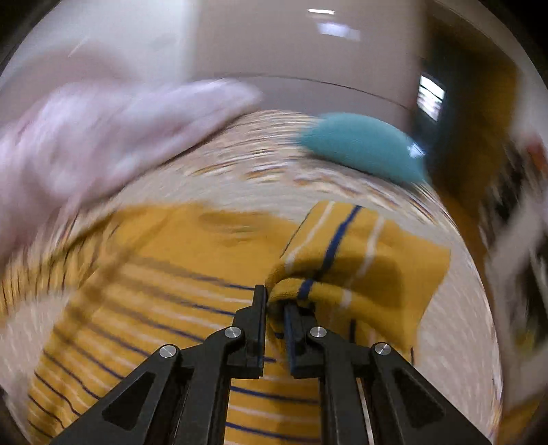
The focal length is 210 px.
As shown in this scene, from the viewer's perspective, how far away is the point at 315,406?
0.506 feet

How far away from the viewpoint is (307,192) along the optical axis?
0.477 m

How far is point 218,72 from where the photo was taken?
1.552 meters

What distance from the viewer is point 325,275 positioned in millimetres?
100

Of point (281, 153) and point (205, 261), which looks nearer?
point (205, 261)

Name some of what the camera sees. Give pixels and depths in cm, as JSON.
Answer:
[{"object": "yellow striped sweater", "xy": [171, 291], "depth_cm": 25.1}]

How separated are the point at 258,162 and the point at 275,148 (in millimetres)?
157

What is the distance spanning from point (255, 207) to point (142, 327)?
29.5cm

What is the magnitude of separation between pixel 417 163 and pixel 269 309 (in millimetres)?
664

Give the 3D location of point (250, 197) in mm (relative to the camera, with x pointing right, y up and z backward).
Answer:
(-42, 79, -441)

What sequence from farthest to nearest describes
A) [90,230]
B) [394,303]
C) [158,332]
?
[90,230] → [158,332] → [394,303]

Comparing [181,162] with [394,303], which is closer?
[394,303]

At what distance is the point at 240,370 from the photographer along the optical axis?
0.067m

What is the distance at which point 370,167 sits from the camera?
0.505 meters

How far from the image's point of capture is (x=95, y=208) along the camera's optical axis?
1.234 feet

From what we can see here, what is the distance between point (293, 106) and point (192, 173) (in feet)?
5.146

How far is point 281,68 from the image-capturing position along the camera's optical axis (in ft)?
4.708

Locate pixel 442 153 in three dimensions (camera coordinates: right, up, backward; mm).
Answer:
(2400, 1127, -2025)
